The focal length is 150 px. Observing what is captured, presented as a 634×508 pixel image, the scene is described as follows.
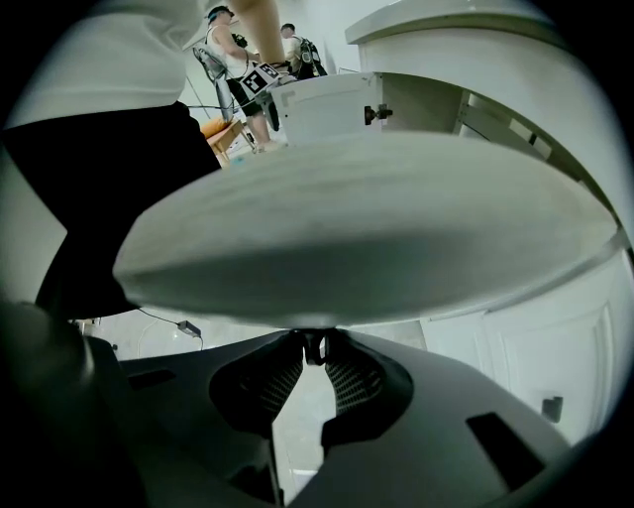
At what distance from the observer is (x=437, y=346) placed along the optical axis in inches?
11.44

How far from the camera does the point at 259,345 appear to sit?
7.6 centimetres

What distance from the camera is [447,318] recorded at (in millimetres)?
259

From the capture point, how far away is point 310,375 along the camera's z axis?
0.527 meters

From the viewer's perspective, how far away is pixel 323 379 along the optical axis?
1.676 feet

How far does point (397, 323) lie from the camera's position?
21.35 inches

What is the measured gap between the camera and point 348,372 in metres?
0.075

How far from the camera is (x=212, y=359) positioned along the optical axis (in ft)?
0.184
